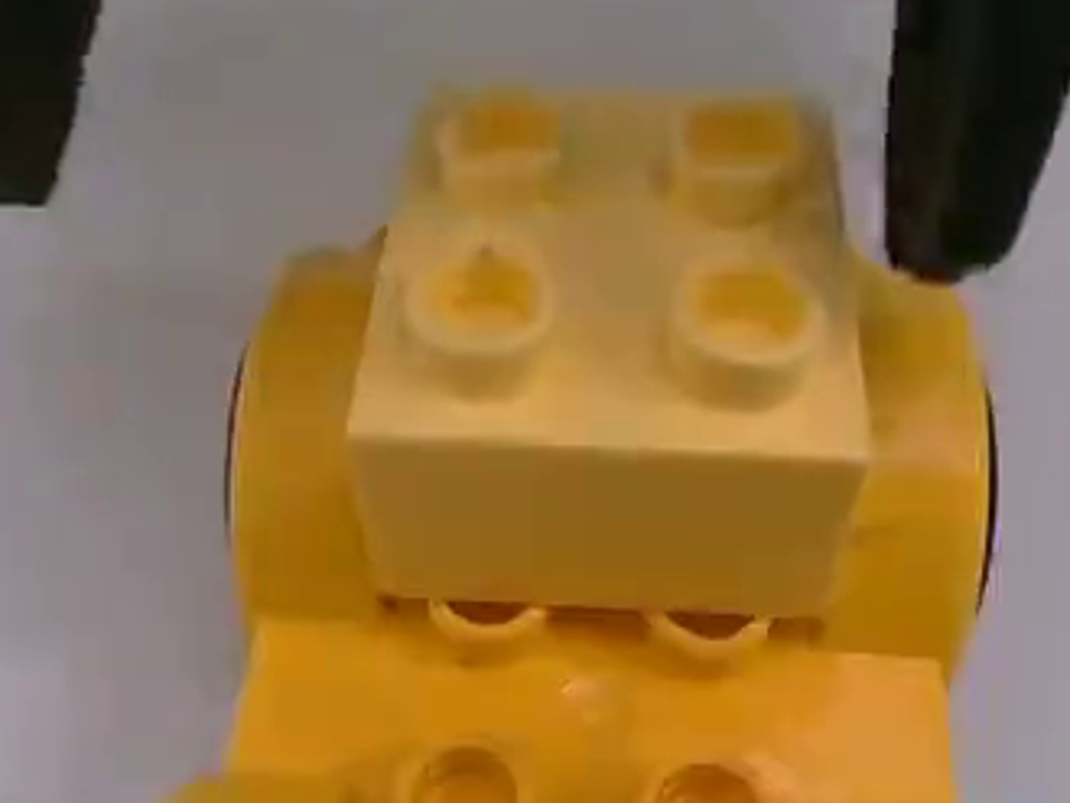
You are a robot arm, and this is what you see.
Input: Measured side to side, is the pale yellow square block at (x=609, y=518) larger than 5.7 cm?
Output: no
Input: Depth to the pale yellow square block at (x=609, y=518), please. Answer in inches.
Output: 3.2 in
